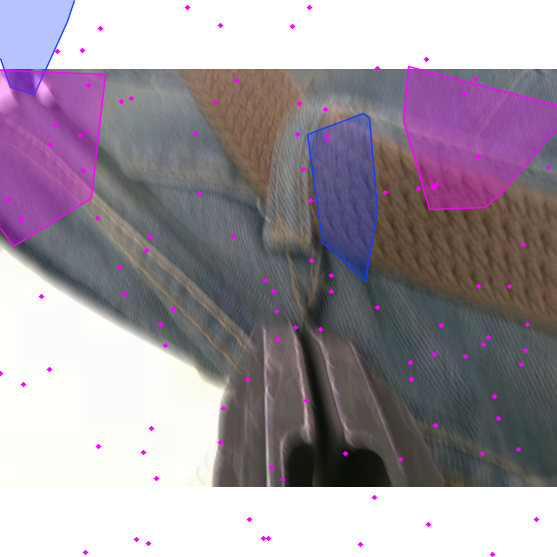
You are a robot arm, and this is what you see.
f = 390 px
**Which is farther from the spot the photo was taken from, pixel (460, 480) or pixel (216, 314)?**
pixel (216, 314)

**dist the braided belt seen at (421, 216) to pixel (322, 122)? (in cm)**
3.5

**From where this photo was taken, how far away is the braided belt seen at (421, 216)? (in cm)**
9.5

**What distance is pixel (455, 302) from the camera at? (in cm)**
9.7

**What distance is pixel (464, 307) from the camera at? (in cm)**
9.6

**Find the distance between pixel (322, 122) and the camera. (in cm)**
10.1

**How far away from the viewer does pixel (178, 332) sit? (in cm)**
11.5

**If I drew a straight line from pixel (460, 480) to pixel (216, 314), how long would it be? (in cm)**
7.0

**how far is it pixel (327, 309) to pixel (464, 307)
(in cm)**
3.4

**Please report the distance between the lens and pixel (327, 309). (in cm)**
10.1

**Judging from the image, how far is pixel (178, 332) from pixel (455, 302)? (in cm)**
7.7

